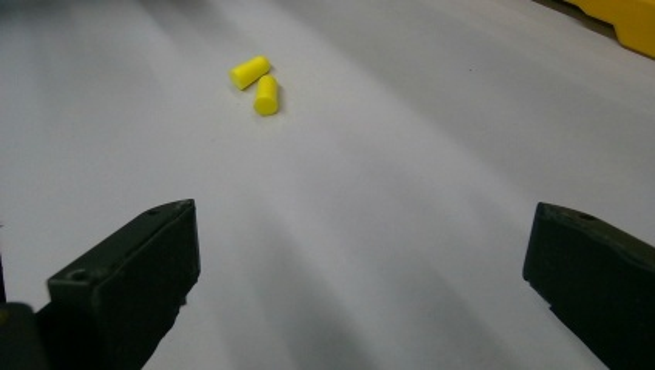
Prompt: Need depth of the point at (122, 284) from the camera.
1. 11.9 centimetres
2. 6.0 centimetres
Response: 2.

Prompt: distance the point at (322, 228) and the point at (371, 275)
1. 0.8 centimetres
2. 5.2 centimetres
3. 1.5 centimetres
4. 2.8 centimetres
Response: 4.

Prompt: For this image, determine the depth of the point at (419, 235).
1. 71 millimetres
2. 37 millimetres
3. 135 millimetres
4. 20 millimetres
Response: 3.

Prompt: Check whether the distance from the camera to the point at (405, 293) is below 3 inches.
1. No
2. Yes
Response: 1.

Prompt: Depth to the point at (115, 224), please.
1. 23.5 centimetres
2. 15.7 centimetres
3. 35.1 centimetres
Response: 2.

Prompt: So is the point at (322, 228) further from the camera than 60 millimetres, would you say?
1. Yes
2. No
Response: 1.

